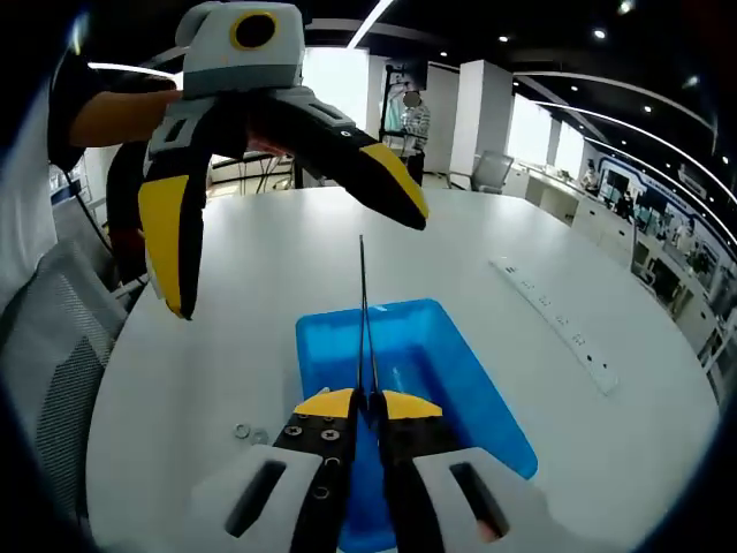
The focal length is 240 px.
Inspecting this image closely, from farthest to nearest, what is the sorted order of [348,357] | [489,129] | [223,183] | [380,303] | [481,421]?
[223,183]
[489,129]
[380,303]
[348,357]
[481,421]

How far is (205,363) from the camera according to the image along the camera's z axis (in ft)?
0.616

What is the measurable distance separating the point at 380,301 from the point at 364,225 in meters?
0.218

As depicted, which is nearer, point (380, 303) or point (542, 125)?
point (380, 303)

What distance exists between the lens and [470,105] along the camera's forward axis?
3027 millimetres

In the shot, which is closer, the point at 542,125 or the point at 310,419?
the point at 310,419

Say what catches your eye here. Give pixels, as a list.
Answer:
- tweezers [363,312]

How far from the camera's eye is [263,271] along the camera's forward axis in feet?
1.035

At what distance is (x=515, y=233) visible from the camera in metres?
0.508

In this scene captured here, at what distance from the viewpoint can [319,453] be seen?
0.187 ft

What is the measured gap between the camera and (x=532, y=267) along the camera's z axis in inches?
14.94

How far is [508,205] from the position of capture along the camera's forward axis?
72.1 cm

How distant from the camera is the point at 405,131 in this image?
5.199 feet

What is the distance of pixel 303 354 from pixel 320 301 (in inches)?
4.81

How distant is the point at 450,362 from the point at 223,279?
0.298 meters

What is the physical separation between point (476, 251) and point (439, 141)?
430.9cm

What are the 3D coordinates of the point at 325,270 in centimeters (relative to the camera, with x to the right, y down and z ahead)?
(-6.1, -1.6, 32.8)

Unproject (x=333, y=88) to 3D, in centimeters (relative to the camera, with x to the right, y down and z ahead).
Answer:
(-59.0, -313.9, 299.5)
